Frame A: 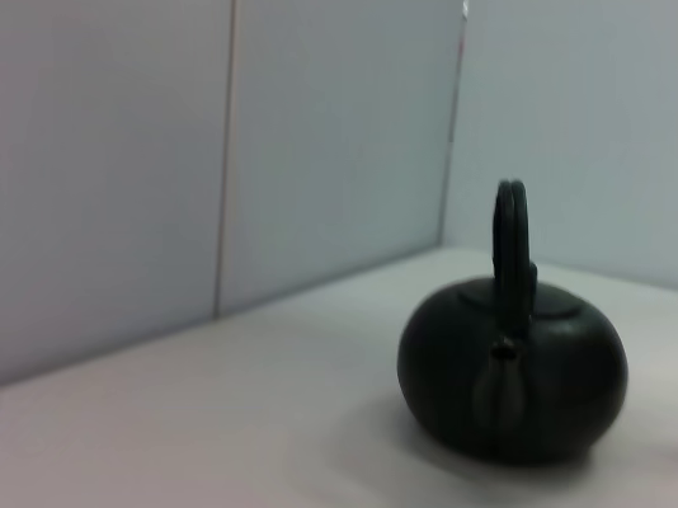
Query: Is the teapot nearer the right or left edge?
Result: right
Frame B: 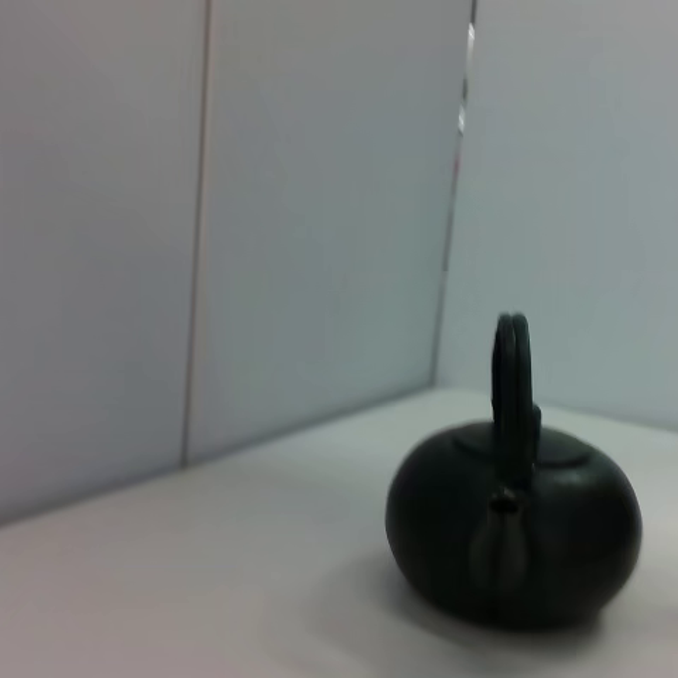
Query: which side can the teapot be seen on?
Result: right
